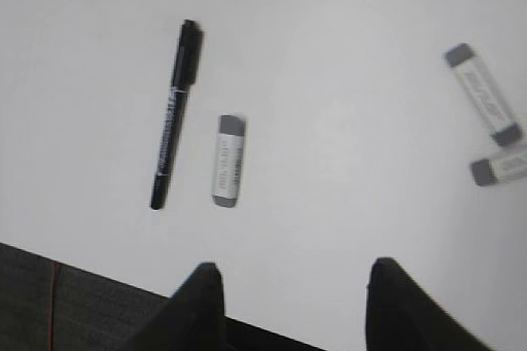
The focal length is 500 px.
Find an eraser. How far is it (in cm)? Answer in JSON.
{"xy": [471, 74], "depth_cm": 30.0}
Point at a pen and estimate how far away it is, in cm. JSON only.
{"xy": [183, 77], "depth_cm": 35.4}
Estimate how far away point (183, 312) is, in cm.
9.2
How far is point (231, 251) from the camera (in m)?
0.368
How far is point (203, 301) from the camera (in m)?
0.097
